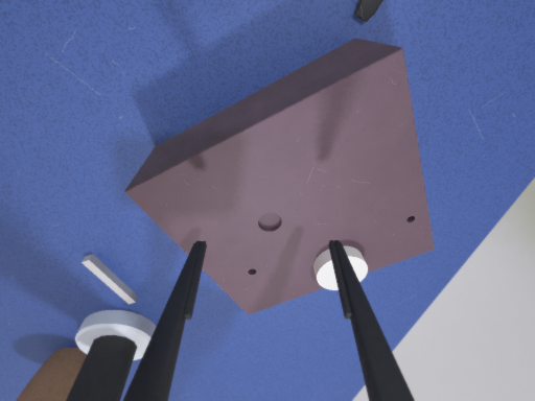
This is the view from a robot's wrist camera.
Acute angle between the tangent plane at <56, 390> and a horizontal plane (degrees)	85
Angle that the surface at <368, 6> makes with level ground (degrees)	4
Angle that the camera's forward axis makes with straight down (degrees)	35
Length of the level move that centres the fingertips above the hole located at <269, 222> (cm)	2.0
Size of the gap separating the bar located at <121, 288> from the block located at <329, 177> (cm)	12.7
